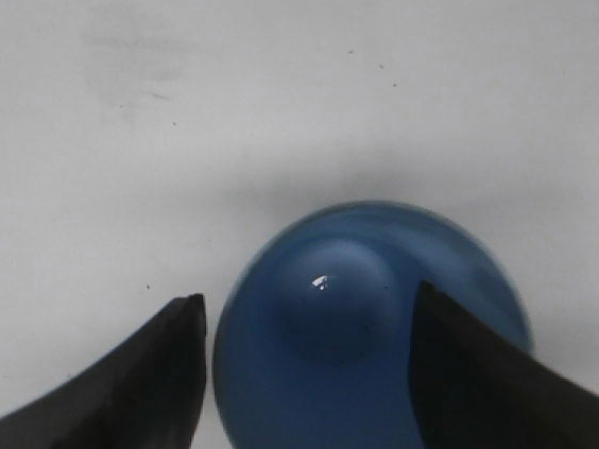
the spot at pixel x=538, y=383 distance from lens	79mm
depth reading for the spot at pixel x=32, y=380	196mm
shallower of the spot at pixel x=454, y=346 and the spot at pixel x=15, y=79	the spot at pixel x=454, y=346
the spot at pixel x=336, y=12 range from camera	205mm
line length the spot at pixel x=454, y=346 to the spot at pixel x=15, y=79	184mm
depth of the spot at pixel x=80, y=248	197mm
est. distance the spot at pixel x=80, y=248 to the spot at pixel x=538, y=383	168mm
